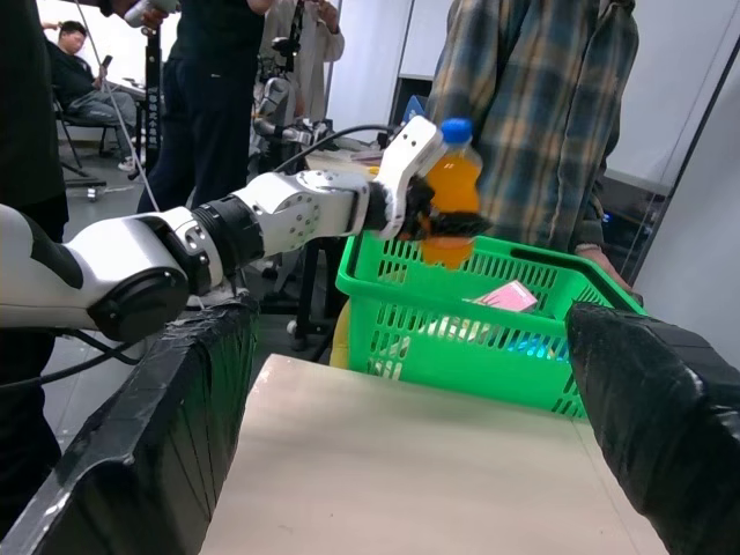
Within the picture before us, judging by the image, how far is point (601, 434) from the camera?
85mm

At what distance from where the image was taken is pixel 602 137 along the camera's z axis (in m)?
0.840

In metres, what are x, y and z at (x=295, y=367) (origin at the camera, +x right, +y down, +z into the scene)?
(-0.086, 0.108, 0.561)

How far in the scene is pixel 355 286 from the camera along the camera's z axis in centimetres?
50.9

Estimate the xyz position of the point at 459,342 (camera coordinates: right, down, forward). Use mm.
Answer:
(111, 76, 545)

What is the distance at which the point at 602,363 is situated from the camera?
8.5cm

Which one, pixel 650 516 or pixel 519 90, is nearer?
pixel 650 516

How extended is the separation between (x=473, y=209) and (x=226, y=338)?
41.8 cm

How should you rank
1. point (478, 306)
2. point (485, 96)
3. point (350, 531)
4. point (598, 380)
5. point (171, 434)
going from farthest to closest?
point (485, 96) > point (478, 306) > point (350, 531) > point (598, 380) > point (171, 434)

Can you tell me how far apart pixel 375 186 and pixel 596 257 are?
0.633m

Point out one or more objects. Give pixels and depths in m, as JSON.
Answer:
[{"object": "pink carton", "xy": [507, 297], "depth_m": 0.714}, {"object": "green basket", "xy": [487, 319], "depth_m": 0.517}, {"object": "orange bottle", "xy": [451, 190], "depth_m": 0.450}]

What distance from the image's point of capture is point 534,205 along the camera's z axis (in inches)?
33.69

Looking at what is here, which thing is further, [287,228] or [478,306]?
[478,306]

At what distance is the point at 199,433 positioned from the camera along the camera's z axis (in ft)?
0.226

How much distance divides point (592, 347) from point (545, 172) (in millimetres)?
839

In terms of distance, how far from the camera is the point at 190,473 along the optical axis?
0.217 ft

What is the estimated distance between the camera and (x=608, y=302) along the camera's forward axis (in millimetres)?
653

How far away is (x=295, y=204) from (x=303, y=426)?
9.25 inches
